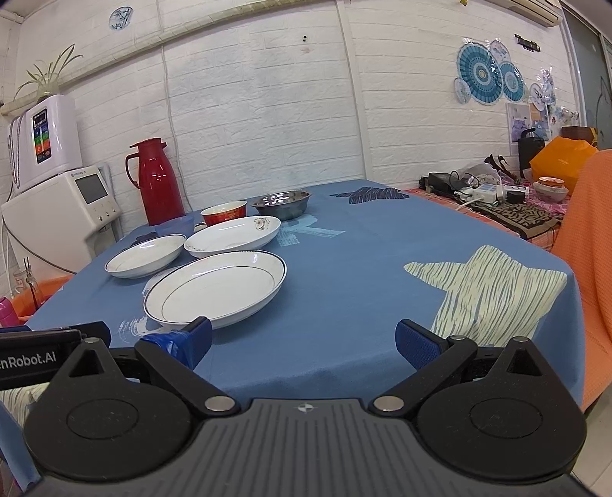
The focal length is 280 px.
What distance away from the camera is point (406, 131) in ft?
3.411

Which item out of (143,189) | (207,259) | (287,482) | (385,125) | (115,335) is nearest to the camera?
(287,482)

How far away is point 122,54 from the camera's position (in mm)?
728

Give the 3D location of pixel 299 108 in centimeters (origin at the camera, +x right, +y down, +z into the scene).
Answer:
(-2.4, -50.2, 95.1)

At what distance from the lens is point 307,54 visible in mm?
885

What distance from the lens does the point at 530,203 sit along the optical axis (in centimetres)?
74.8

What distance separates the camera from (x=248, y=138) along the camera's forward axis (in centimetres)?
95.8

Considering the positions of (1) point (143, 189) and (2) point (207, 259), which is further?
(1) point (143, 189)

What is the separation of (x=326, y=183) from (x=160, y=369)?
1.036 m

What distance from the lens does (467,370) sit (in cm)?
7.4

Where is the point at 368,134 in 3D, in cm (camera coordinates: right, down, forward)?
(23.7, -43.5, 102.0)

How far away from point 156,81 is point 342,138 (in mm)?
732

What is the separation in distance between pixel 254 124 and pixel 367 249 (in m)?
0.738

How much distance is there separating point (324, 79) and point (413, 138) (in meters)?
0.424

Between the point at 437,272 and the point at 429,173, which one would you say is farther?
the point at 429,173

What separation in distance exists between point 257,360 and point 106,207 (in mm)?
916

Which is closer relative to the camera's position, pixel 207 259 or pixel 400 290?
pixel 400 290

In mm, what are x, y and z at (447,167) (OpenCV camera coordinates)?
(615, -355, 1117)

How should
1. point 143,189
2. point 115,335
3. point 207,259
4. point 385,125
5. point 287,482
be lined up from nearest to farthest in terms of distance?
point 287,482, point 115,335, point 207,259, point 143,189, point 385,125

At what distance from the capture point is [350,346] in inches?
9.26

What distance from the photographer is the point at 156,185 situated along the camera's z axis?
0.844 meters

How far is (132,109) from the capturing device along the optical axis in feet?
2.731

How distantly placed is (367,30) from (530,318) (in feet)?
3.719
